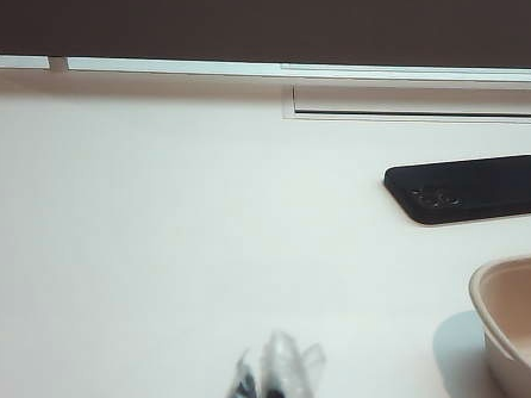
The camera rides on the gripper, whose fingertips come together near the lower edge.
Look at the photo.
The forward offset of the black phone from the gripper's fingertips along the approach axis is 34.5 cm.
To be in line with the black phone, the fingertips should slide 15.8 cm to the right.
